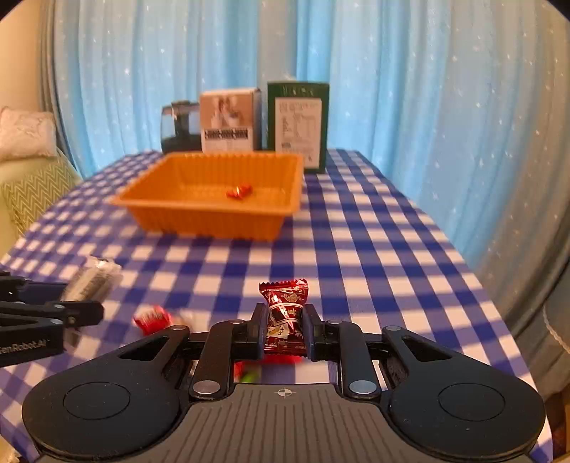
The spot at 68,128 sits 1037 mm from the camera.
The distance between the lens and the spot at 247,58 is 784 mm.
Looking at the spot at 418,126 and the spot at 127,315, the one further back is the spot at 418,126.
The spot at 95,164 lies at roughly 1163 mm from the camera.
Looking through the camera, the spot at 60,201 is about 483 mm away.
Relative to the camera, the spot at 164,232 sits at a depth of 381 mm.
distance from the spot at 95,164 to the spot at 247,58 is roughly 1020 mm
